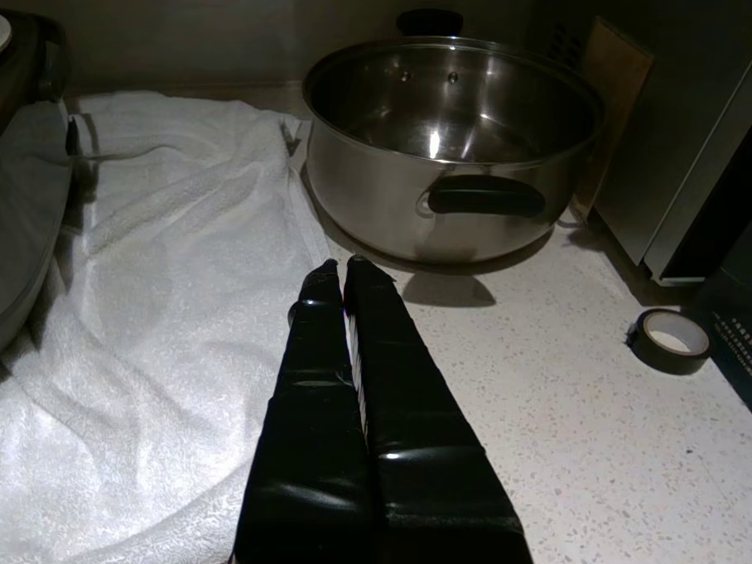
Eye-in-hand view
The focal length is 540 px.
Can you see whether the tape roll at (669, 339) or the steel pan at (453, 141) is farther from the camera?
I'd go with the steel pan.

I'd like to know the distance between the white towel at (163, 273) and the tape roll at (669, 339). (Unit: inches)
Roughly 15.5 in.

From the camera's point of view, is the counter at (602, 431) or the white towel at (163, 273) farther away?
I'd go with the white towel.

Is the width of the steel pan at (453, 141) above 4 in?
Yes.

